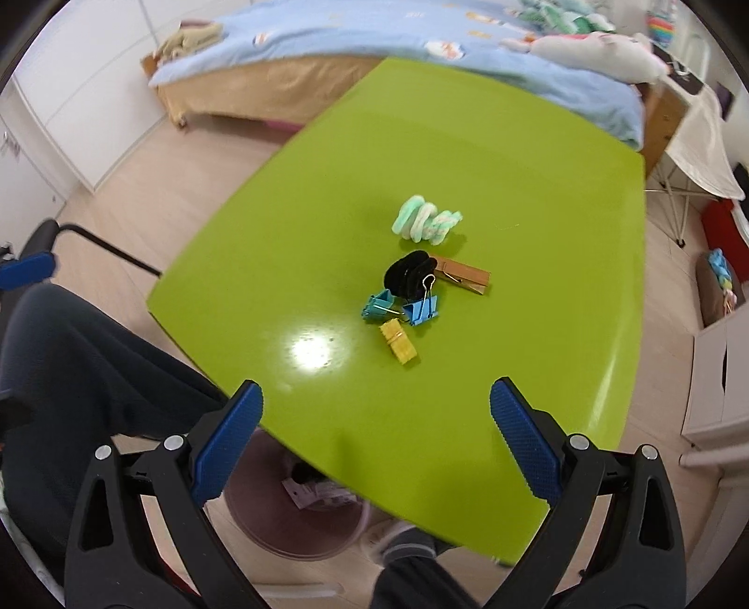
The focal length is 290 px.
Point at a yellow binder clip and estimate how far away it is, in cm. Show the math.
Location: (400, 346)
Endpoints: (386, 321), (410, 362)
Apparent size = √((410 − 386)² + (362 − 321)²) = 48 px
Actual size ≈ 3.0 cm
Depth = focal length × actual size ÷ apparent size = 290 × 3.0 ÷ 48 = 18.1 cm
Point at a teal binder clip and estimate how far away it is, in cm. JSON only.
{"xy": [377, 307], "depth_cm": 18.9}
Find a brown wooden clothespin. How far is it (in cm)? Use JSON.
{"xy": [463, 274], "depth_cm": 20.2}
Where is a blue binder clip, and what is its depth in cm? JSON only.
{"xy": [423, 308], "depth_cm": 19.2}
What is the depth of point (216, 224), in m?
0.262
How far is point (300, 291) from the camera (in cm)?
22.0
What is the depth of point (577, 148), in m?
0.278
